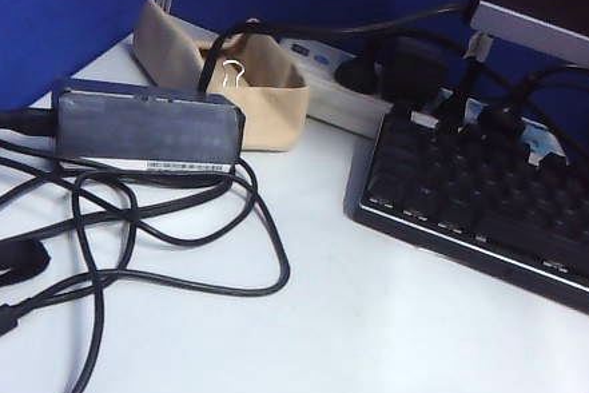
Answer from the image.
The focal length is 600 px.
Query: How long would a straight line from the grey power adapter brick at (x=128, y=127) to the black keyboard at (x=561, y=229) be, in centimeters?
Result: roughly 29.0 centimeters
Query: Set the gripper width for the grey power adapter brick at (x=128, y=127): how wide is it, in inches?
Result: Around 1.9 inches, I'd say.
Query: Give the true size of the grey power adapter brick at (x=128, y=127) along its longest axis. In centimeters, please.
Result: 11.0 centimeters.
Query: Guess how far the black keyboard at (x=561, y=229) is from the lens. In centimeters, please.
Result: That's 40.9 centimeters.
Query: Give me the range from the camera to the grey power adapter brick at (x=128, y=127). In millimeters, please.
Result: 355 millimeters or so.
